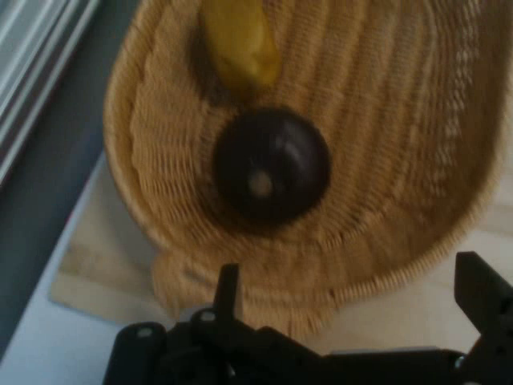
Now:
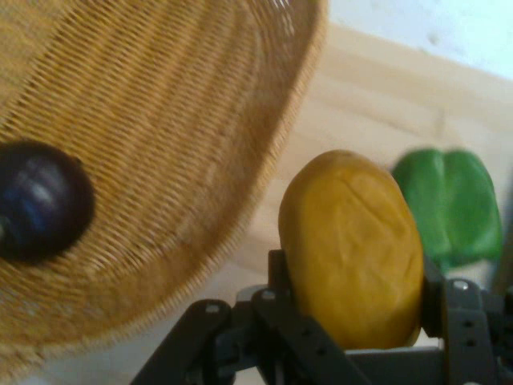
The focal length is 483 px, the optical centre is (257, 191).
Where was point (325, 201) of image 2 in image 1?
out of view
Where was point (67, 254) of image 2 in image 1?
[290, 223]
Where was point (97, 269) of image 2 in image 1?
[324, 235]
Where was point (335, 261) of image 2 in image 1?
out of view
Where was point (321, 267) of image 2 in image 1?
out of view
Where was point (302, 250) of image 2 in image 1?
out of view
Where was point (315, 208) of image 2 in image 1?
out of view
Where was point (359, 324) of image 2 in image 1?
out of view
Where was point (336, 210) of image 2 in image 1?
out of view
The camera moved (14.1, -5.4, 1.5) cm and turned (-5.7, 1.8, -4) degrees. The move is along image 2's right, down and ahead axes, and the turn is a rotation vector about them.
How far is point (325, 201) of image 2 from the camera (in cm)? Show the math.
Match in image 1: out of view, so can't triangulate
Depth by eye ≈ 15.3 cm
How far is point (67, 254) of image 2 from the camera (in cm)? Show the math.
Match in image 1: (290, 223)
Lens distortion: small
With the camera's turn undone = (290, 223) rotated by (5.7, -1.8, 4) degrees = (274, 177)
Shift in x = 274 - 67 = 207 px
Pixels from centre = 274 - 257 = 17 px
Depth = (focal length · move right - pixels from centre · move ahead) / shift = (483 · 14.1 - 17 · 1.5) / 207 = (6810.3 - 25.5) / 207 = 6784.8 / 207 = 32.8 cm
